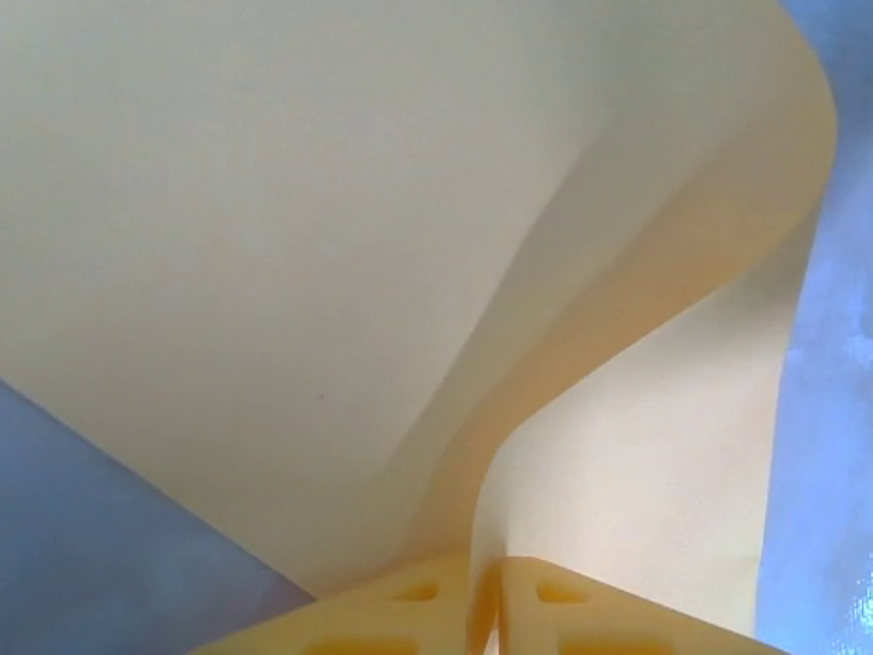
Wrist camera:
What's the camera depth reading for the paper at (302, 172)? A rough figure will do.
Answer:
8 cm.
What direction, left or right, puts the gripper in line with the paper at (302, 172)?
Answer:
Left.
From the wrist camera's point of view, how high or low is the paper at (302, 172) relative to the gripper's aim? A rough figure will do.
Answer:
Up: 5 cm.
